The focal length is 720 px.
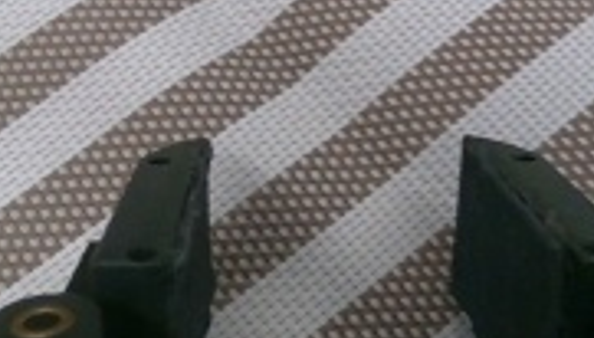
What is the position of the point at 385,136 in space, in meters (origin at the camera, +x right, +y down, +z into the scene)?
(0.018, -0.007, 0.147)

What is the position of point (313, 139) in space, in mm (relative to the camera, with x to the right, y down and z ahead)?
(3, -6, 146)

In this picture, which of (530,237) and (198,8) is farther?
(198,8)

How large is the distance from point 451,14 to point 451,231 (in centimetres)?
4.9

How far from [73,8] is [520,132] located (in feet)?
0.326

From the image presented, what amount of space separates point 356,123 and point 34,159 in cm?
6.6

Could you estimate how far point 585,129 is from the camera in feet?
0.487

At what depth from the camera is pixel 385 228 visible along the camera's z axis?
0.140m

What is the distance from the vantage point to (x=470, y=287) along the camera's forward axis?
9.9 cm

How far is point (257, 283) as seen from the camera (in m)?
0.135

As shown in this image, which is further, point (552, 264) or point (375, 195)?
point (375, 195)

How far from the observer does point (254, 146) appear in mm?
145

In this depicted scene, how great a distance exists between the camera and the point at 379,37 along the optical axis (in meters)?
0.154

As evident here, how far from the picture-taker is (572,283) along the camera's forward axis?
0.233 ft

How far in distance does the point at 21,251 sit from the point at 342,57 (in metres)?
0.076

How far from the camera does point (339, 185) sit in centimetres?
14.3

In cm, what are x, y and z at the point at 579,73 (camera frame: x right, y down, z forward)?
(6.0, -2.0, 15.3)

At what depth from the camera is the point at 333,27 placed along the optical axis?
15.5 cm

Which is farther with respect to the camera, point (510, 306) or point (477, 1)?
point (477, 1)

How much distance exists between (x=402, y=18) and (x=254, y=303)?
0.070m

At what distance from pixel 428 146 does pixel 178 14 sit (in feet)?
0.200
